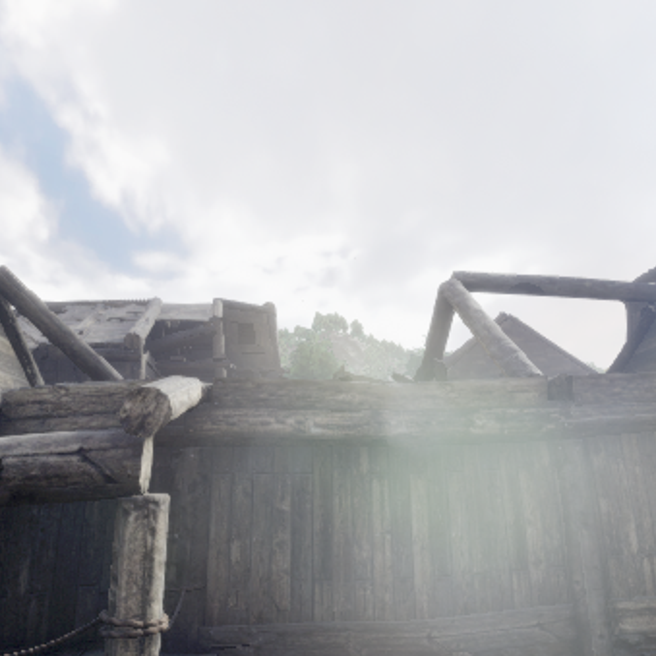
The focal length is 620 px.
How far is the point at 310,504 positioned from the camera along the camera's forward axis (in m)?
7.33

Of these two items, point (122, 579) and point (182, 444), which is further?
point (182, 444)

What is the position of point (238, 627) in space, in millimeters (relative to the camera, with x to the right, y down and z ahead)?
(-991, 3412, 6807)

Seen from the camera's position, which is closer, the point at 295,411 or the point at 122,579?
the point at 122,579

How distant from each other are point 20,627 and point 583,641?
252 inches

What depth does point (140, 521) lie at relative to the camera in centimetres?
502

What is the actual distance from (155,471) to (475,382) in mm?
4076

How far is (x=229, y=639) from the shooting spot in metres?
6.76

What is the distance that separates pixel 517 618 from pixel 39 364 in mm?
18284

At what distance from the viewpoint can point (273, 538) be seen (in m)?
7.12

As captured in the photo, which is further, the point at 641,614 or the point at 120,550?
the point at 641,614

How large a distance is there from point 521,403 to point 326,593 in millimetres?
3430

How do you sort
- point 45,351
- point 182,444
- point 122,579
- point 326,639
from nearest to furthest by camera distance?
point 122,579 < point 326,639 < point 182,444 < point 45,351

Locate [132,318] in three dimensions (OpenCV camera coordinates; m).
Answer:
(-7.19, -0.18, 24.16)

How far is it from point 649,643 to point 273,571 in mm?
4711

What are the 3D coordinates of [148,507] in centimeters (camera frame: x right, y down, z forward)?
(-144, 149, 508)

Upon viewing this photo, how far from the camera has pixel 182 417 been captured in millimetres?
7444

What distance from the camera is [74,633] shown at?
4915 millimetres

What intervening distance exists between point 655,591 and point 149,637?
6071 mm

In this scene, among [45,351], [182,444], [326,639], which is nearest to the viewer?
[326,639]

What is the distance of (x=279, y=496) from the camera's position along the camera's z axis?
7270mm

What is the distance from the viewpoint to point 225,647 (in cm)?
677

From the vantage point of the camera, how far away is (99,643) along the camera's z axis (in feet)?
22.0
